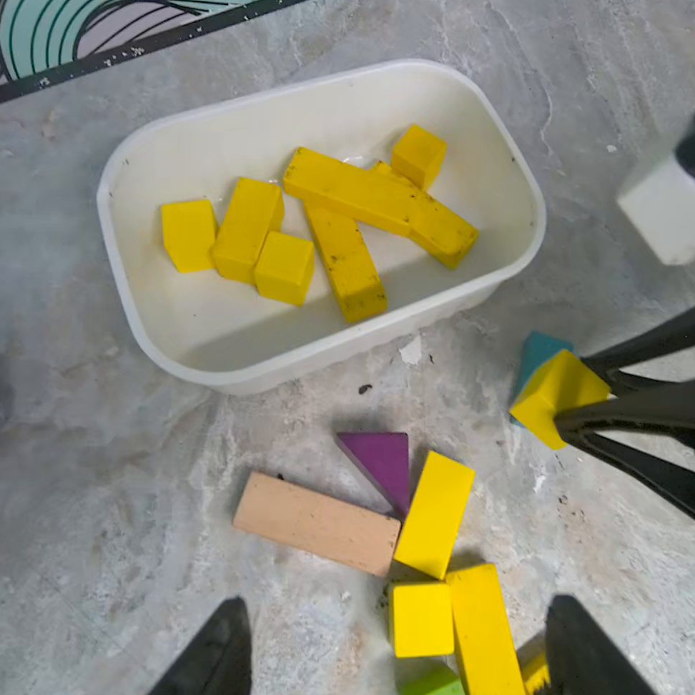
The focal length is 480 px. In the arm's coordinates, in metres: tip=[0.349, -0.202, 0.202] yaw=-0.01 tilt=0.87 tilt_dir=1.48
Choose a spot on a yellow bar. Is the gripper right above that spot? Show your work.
Yellow bar: pixel (490, 651)
Where the gripper would land: (364, 575)
Gap right in the picture ≈ 0.067 m
Gap up in the picture ≈ -0.034 m
Picture right, in the arm's axes = (cos(yaw), sin(yaw)) = (cos(-0.01), sin(-0.01)) = (1.000, -0.010)
Picture up, in the arm's axes = (-sin(yaw), cos(yaw)) = (0.010, 1.000)
Move = gap right × picture right + gap up × picture up = 0.067 × (1.000, -0.010) + (-0.034) × (0.010, 1.000) = (0.067, -0.035) m
New position = tip + move = (0.349, -0.202) + (0.067, -0.035) = (0.416, -0.237) m
Distance to move = √(0.067² + (-0.035)²) = 0.076 m
Lined up (within 0.02 m)? 0.076 ≥ 0.02, so no
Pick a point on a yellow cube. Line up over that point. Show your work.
Yellow cube: pixel (424, 620)
Where the gripper would land: (364, 575)
Gap right in the picture ≈ 0.030 m
Gap up in the picture ≈ -0.019 m
Picture right, in the arm's axes = (cos(yaw), sin(yaw)) = (cos(-0.01), sin(-0.01)) = (1.000, -0.010)
Picture up, in the arm's axes = (-sin(yaw), cos(yaw)) = (0.010, 1.000)
Move = gap right × picture right + gap up × picture up = 0.030 × (1.000, -0.010) + (-0.019) × (0.010, 1.000) = (0.030, -0.019) m
New position = tip + move = (0.349, -0.202) + (0.030, -0.019) = (0.379, -0.221) m
Distance to move = √(0.030² + (-0.019)²) = 0.036 m
Lined up already (within 0.02 m)? 0.036 ≥ 0.02, so no
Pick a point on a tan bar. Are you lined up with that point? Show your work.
Tan bar: pixel (314, 522)
Where the gripper would land: (364, 575)
Gap right in the picture ≈ -0.028 m
Gap up in the picture ≈ 0.026 m
Picture right, in the arm's axes = (cos(yaw), sin(yaw)) = (cos(-0.01), sin(-0.01)) = (1.000, -0.010)
Picture up, in the arm's axes = (-sin(yaw), cos(yaw)) = (0.010, 1.000)
Move = gap right × picture right + gap up × picture up = -0.028 × (1.000, -0.010) + 0.026 × (0.010, 1.000) = (-0.028, 0.026) m
New position = tip + move = (0.349, -0.202) + (-0.028, 0.026) = (0.321, -0.176) m
Distance to move = √((-0.028)² + 0.026²) = 0.038 m
Lined up (within 0.02 m)? 0.038 ≥ 0.02, so no
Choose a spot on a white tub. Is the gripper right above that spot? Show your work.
White tub: pixel (522, 199)
Where the gripper would land: (364, 575)
Gap right in the picture ≈ 0.093 m
Gap up in the picture ≈ 0.206 m
Picture right, in the arm's axes = (cos(yaw), sin(yaw)) = (cos(-0.01), sin(-0.01)) = (1.000, -0.010)
Picture up, in the arm's axes = (-sin(yaw), cos(yaw)) = (0.010, 1.000)
Move = gap right × picture right + gap up × picture up = 0.093 × (1.000, -0.010) + 0.206 × (0.010, 1.000) = (0.095, 0.205) m
New position = tip + move = (0.349, -0.202) + (0.095, 0.205) = (0.444, 0.003) m
Distance to move = √(0.095² + 0.205²) = 0.226 m
Lined up (within 0.02 m)? 0.226 ≥ 0.02, so no
